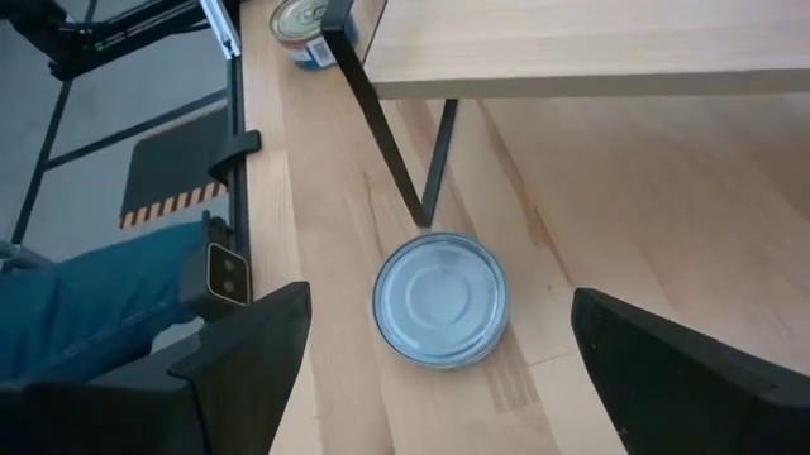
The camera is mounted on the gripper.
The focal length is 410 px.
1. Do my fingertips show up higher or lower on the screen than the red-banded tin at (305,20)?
lower
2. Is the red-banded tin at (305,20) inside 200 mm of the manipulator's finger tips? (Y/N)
N
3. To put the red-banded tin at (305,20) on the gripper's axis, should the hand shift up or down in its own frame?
up
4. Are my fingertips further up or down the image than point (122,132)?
down
